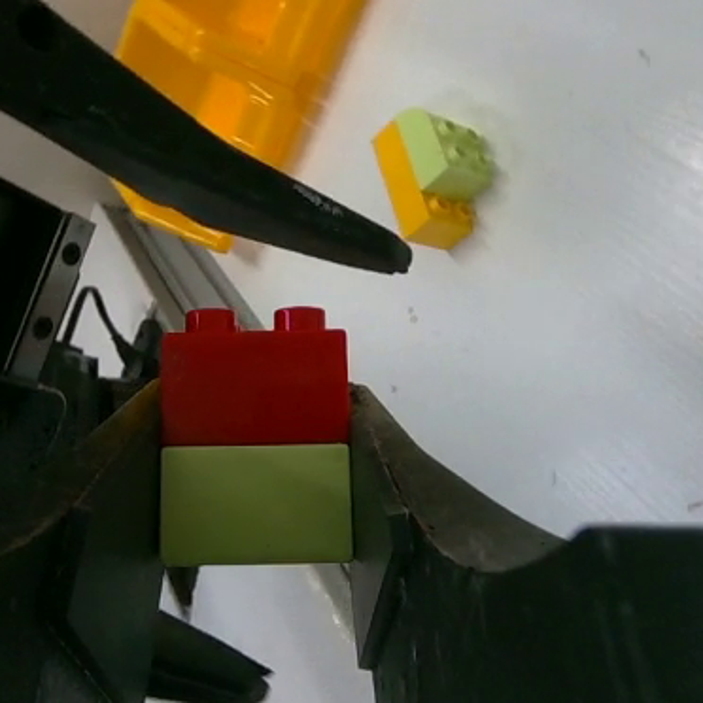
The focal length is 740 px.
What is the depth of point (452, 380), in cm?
36.3
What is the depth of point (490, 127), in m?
0.36
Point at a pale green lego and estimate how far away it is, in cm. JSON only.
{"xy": [240, 503], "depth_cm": 12.0}
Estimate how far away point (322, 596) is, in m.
0.41
